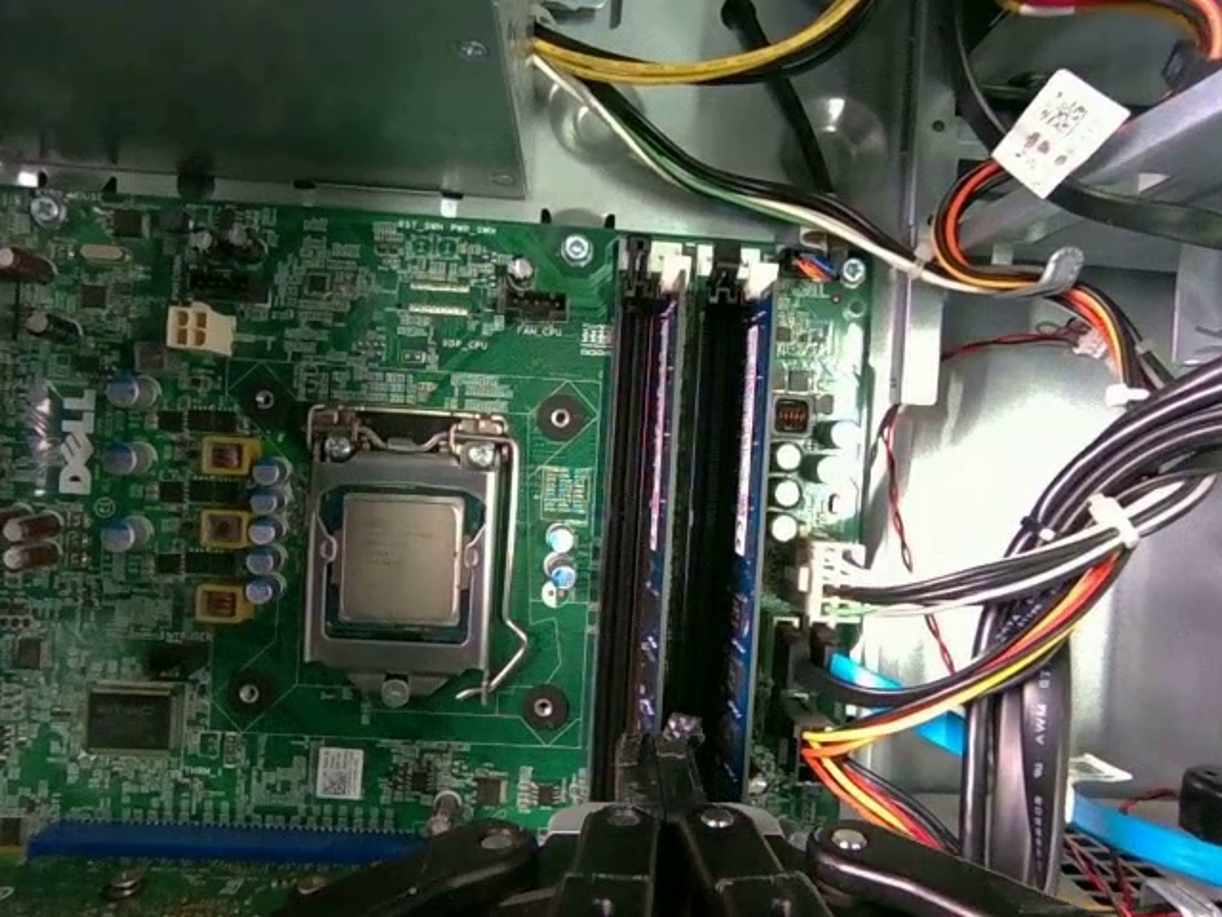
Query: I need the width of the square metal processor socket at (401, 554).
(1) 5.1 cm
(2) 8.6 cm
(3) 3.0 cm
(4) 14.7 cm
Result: (3) 3.0 cm
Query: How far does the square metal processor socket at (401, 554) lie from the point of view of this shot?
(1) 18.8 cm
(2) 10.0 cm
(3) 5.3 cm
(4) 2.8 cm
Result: (1) 18.8 cm
